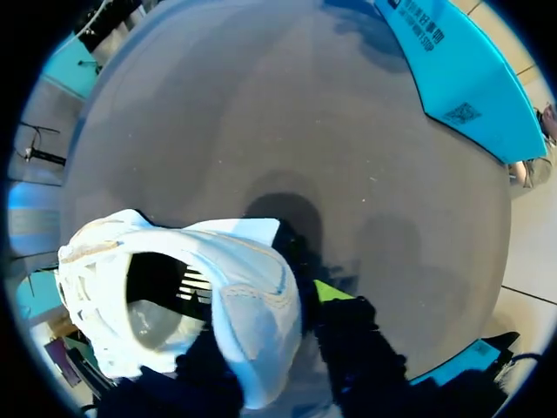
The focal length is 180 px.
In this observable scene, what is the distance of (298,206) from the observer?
0.152 meters

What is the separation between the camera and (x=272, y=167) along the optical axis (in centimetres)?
15.1

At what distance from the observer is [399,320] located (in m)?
0.157

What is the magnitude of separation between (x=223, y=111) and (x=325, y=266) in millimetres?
173

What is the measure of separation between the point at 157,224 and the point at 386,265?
228mm

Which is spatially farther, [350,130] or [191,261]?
[350,130]

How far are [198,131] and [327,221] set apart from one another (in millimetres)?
148

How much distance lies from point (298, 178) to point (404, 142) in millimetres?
122

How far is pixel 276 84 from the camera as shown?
151mm

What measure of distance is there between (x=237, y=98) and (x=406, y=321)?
306 mm

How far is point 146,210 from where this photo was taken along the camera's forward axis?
0.479ft

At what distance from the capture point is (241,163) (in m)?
0.150

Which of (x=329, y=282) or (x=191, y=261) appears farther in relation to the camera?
(x=329, y=282)

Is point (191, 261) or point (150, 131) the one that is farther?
point (150, 131)

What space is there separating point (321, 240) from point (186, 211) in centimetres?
12.4

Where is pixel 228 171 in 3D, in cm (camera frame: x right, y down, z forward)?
(-5.4, -3.7, 15.0)

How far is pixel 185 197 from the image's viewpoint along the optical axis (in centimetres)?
14.8

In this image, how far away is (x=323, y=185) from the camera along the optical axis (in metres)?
0.153

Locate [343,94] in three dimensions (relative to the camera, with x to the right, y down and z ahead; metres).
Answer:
(0.054, -0.123, 0.154)

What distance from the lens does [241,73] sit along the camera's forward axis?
0.150 m

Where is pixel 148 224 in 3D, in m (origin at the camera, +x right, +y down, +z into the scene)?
(-0.140, 0.010, 0.140)
